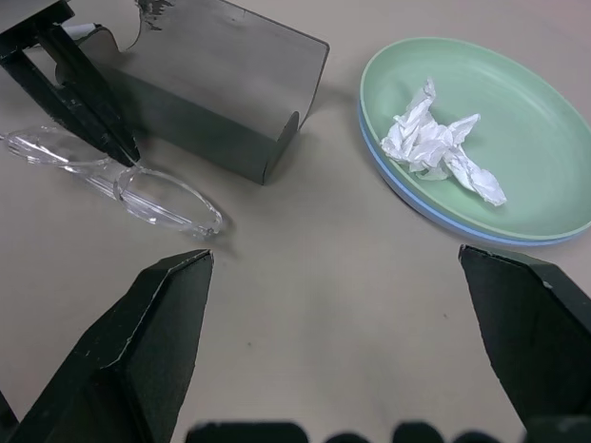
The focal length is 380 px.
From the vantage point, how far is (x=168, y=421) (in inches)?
2.84

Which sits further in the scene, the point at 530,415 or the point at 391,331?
the point at 391,331

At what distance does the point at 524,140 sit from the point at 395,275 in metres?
0.174

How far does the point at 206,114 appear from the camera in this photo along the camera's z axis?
0.739 feet

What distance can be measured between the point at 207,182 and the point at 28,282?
11.2 centimetres

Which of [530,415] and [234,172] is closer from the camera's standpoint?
[530,415]

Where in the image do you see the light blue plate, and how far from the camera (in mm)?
[423,206], 238 mm

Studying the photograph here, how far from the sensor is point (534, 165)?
0.952 ft

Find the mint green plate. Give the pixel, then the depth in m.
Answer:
(536, 135), 0.305 m

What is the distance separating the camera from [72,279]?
0.199 metres

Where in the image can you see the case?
(217, 103)

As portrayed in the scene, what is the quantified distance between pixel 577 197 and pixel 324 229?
0.192m

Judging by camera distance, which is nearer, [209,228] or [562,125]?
[209,228]

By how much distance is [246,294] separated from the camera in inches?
8.31

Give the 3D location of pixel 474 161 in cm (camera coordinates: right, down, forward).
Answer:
(13.4, -4.5, 28.0)

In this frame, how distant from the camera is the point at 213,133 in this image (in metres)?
0.231

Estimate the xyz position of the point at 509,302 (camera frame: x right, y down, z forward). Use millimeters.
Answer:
(45, 17, 79)

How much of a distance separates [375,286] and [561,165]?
19.2cm

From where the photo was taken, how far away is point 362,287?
0.734 feet

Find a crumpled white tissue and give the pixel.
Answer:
(441, 145)

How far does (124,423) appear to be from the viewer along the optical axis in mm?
62
